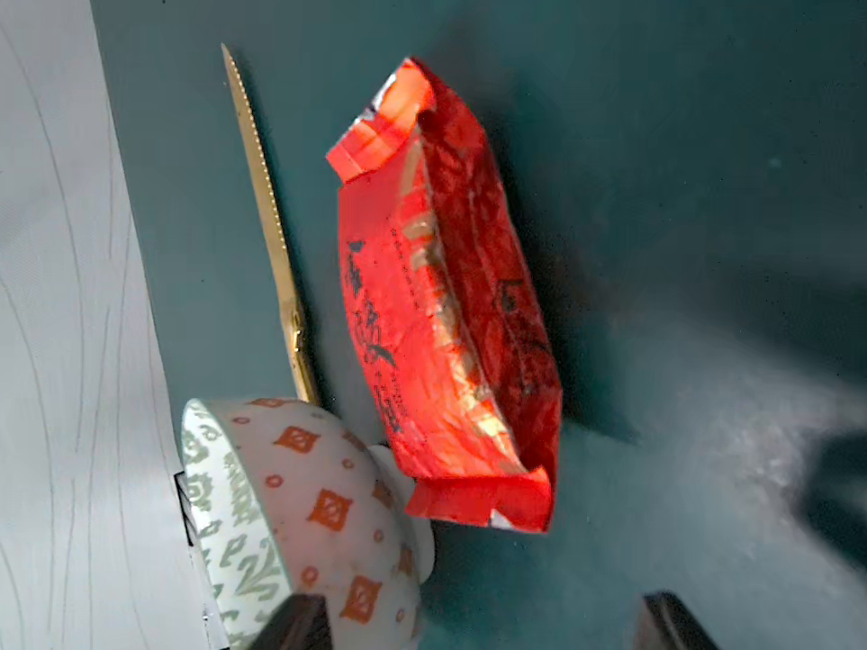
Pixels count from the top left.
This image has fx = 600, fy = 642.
Next: the red foil tea bag or the gold knife, which is closer to the camera?
Answer:
The nearer one is the red foil tea bag.
Need the red foil tea bag's length.
Answer:
That's around 0.094 m.
